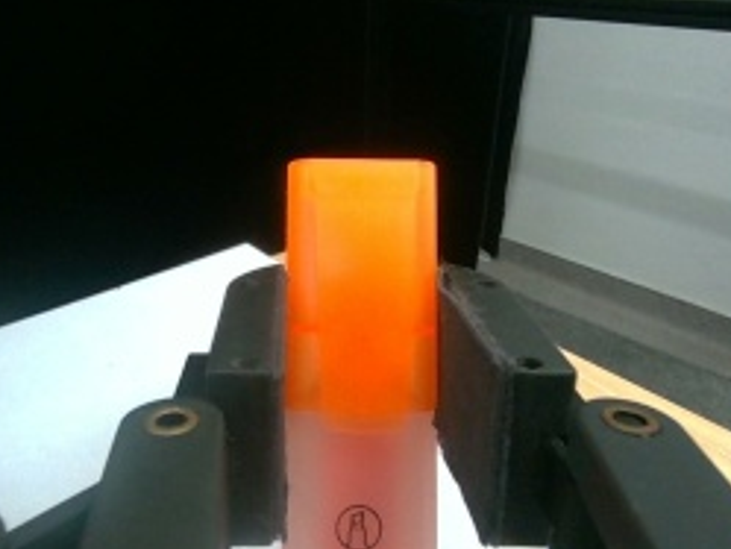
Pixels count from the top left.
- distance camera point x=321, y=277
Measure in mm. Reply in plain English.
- Estimated at 97 mm.
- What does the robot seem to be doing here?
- Grasping an orange-topped object
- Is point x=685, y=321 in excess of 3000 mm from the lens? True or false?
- false
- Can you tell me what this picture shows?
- A black two-fingered gripper is holding an upright object with a bright orange top and a pale, translucent lower part, with a white surface behind it.
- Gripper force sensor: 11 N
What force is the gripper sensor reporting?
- 11 N
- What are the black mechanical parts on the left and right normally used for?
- Gripping and holding objects
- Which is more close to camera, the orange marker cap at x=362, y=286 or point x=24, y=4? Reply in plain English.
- The orange marker cap at x=362, y=286 is closer to the camera.
